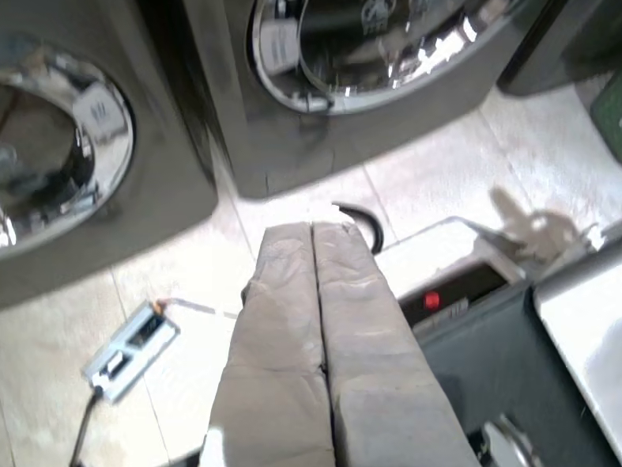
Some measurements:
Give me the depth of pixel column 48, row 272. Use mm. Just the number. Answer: 1046
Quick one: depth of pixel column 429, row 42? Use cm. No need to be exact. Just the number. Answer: 92
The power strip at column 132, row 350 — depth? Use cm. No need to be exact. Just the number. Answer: 109
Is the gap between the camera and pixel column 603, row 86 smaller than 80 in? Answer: Yes.
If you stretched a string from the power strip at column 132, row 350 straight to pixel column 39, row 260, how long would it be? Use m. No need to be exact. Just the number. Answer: 0.27
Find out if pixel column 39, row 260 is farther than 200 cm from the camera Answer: No.
